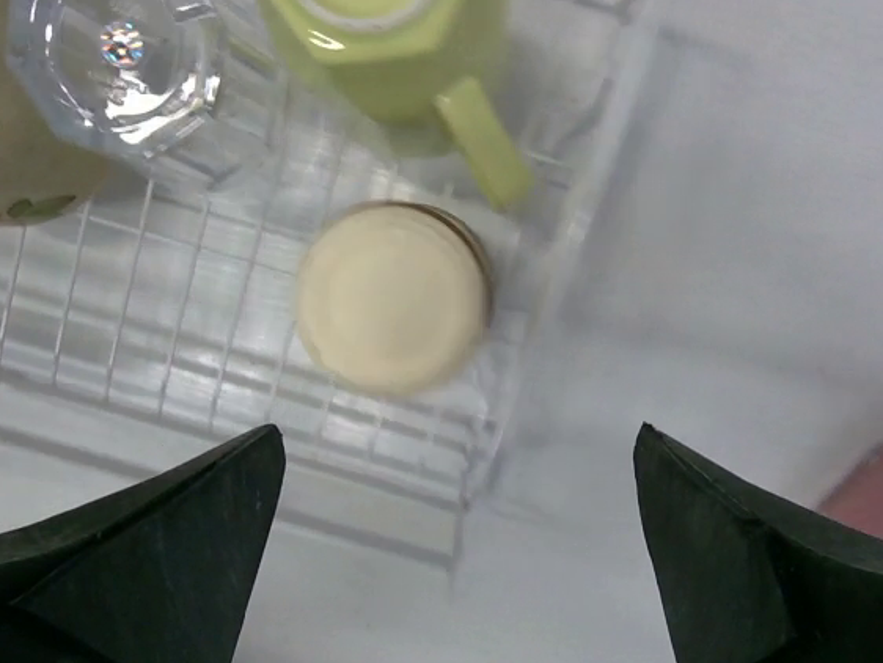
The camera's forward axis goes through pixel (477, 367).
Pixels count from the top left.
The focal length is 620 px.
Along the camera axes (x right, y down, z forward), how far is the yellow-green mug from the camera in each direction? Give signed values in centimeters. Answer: (-1.8, -8.5, 16.9)
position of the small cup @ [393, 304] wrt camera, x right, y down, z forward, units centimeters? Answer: (-2.7, -2.1, 20.2)
